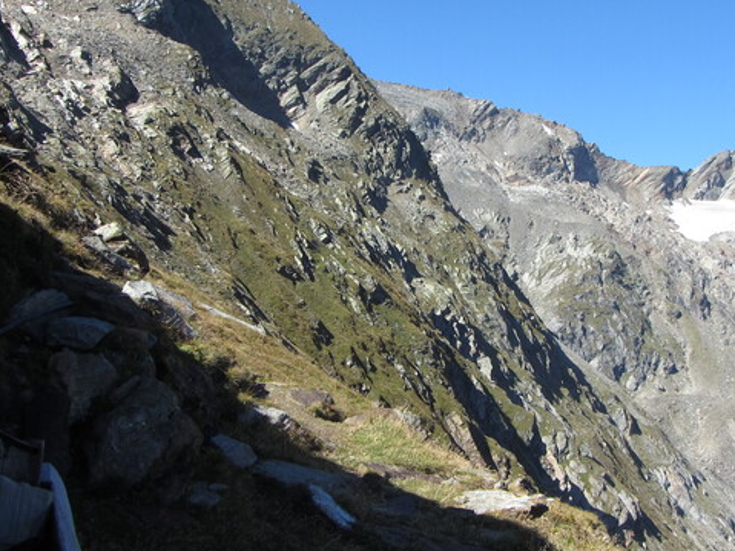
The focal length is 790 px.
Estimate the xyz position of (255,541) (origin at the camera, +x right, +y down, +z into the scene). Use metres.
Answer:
(-1.59, 3.80, 11.53)

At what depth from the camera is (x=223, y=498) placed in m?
12.3

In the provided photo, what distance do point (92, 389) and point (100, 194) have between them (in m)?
73.0

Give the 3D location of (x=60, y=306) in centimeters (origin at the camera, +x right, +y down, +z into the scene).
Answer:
(-471, 46, 1249)

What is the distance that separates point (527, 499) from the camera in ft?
57.2

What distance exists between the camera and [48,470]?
7.24 metres

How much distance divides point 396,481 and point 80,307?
863 centimetres

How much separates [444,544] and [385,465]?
4.93 meters

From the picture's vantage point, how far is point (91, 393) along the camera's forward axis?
10936 mm

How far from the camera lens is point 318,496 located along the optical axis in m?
13.9

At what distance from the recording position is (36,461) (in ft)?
25.0

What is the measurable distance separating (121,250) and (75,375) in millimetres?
16392

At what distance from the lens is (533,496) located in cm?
1792

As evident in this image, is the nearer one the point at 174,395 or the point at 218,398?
the point at 174,395

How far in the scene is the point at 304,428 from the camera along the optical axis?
64.7 ft

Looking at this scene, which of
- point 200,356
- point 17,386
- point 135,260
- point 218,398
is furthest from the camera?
point 135,260

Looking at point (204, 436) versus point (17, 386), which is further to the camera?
point (204, 436)

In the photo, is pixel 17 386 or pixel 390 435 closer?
pixel 17 386

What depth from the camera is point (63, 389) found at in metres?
10.5

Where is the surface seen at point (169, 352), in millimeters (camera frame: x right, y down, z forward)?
(-3473, 1346, 14204)

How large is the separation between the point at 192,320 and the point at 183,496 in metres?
14.9

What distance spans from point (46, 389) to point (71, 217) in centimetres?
1604

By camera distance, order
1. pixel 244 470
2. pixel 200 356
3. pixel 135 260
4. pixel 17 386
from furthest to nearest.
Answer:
pixel 135 260, pixel 200 356, pixel 244 470, pixel 17 386
